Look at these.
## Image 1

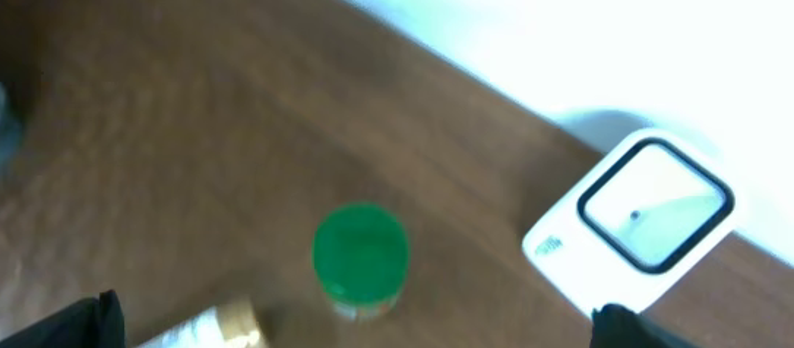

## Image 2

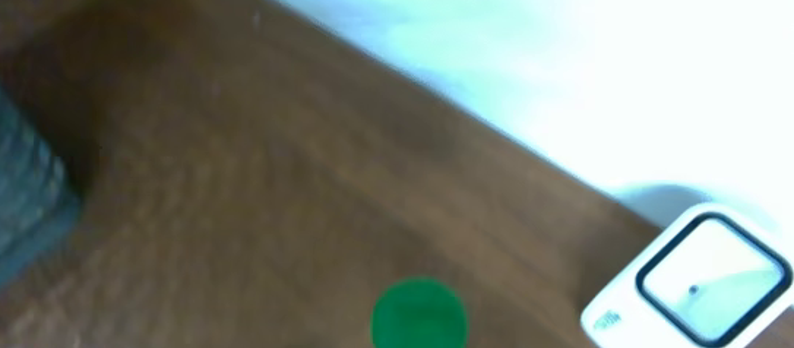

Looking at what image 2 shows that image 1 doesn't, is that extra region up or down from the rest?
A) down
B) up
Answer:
B
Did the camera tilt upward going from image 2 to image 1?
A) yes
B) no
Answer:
B
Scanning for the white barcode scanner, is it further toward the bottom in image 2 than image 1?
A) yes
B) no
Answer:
A
